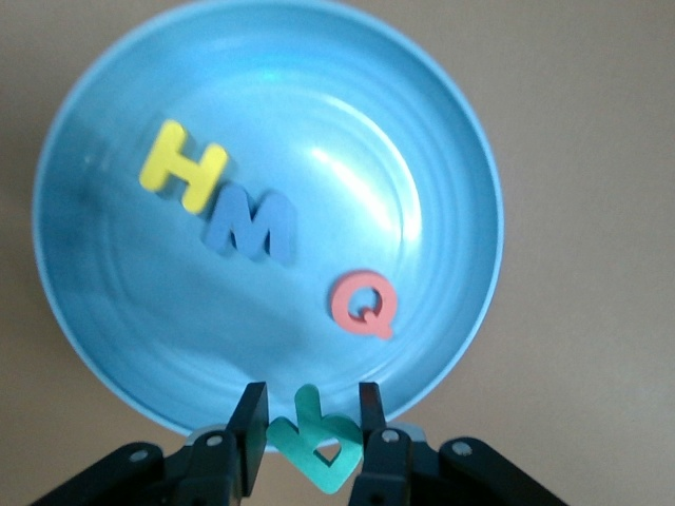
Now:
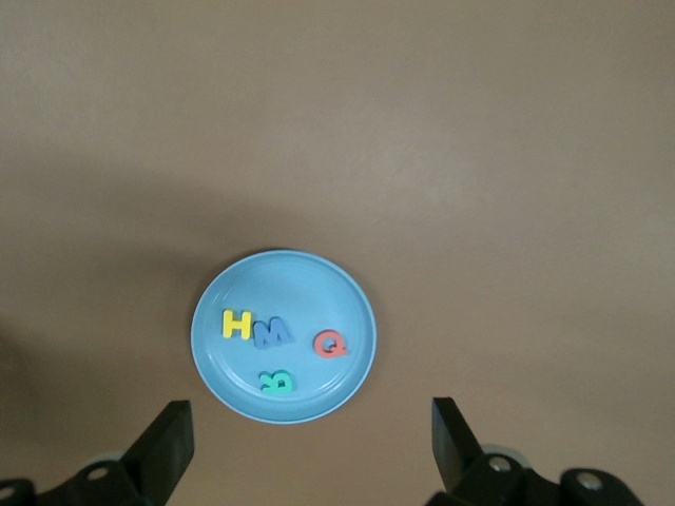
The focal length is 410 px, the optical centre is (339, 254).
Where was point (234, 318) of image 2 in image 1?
[184, 152]
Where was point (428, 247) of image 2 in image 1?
[635, 194]
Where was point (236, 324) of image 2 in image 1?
[183, 166]
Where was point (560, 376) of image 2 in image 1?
out of view
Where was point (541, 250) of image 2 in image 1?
out of view
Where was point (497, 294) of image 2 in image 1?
out of view
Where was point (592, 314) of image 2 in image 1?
out of view
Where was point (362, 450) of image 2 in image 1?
out of view
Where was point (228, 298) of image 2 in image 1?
[190, 98]
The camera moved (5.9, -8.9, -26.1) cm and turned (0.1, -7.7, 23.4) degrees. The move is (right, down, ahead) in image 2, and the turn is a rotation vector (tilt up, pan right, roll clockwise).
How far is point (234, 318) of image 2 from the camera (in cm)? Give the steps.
In image 1: (184, 152)
Lens distortion: small
Corrected for the turn = (184, 152) rotated by (-0.1, 7.7, -23.4) degrees = (217, 213)
Shift in y = 213 − 318 = -105 px
Pixels from centre = 213 − 254 = -41 px
Depth = (focal length × move down − pixels from centre × move ahead) / shift = (410 × (-8.9) − (-41) × (-26.1)) / (-105) = (-3649 − 1070.1) / (-105) = -4719.1 / (-105) = 44.9 cm
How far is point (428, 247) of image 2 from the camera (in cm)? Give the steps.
In image 1: (635, 194)
Lens distortion: small
Corrected for the turn = (635, 194) rotated by (-0.1, 7.7, -23.4) degrees = (671, 51)
Shift in x = 671 − 428 = 243 px
Pixels from centre = 671 − 339 = 332 px
Depth = (focal length × move right − pixels from centre × move ahead) / shift = (410 × 5.9 − 332 × (-26.1)) / 243 = (2419 − (-8665.2)) / 243 = 11084.2 / 243 = 45.6 cm
